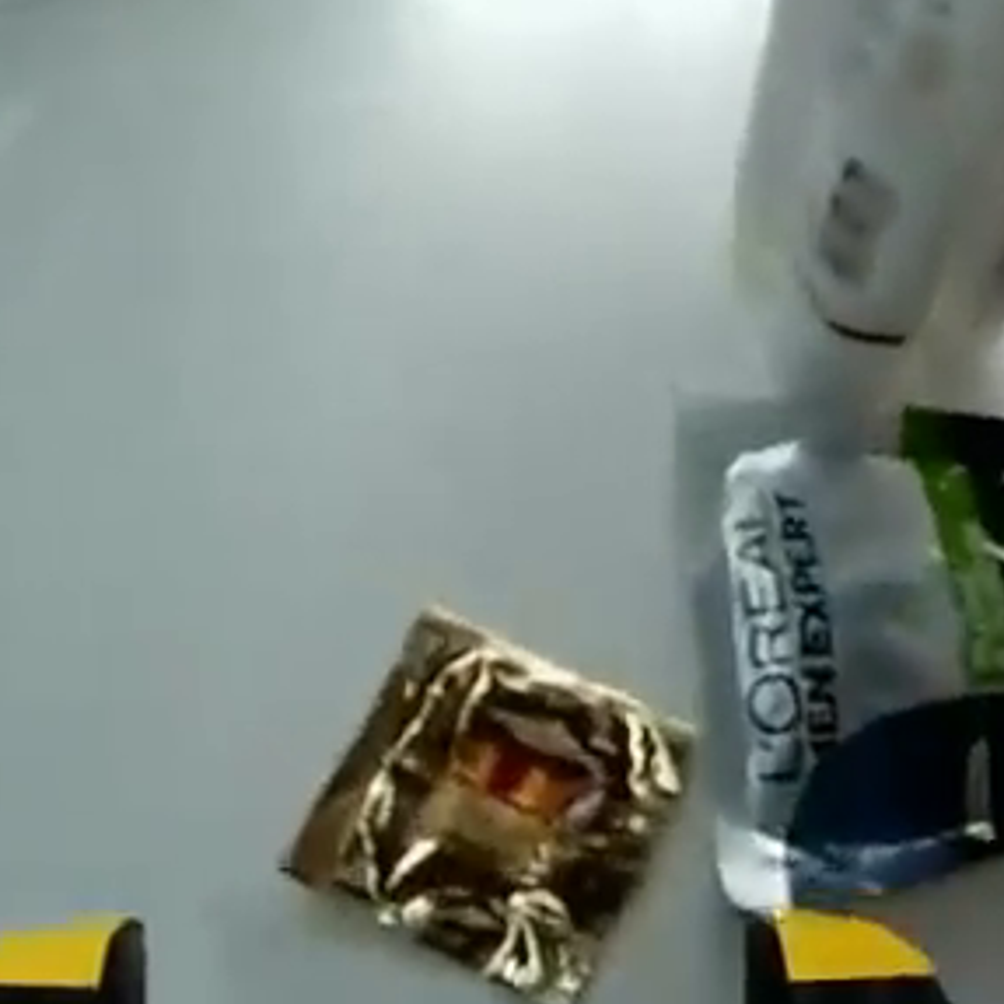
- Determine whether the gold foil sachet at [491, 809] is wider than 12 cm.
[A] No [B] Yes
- [A] No
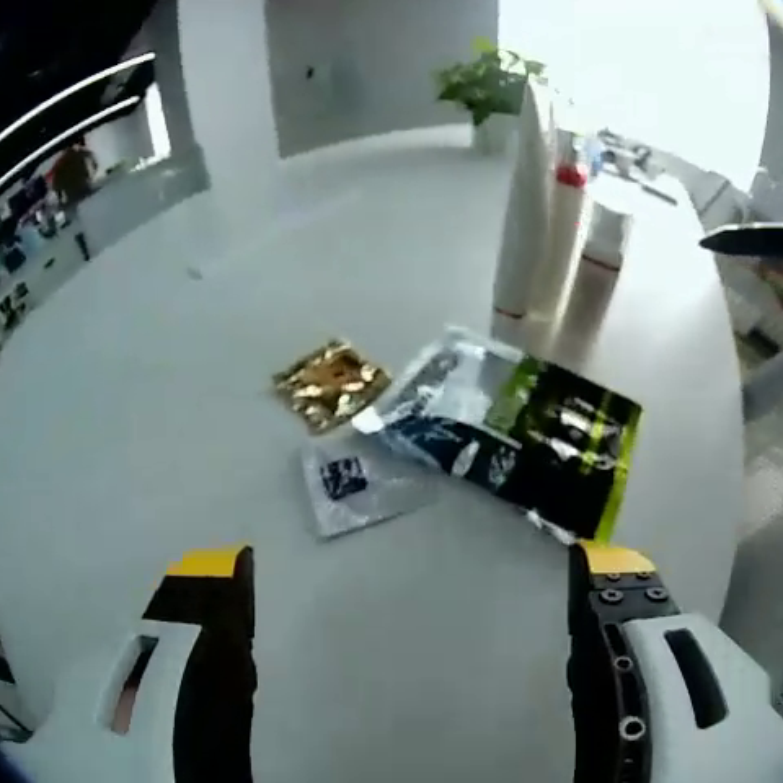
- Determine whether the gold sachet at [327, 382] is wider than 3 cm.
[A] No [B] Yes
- [B] Yes
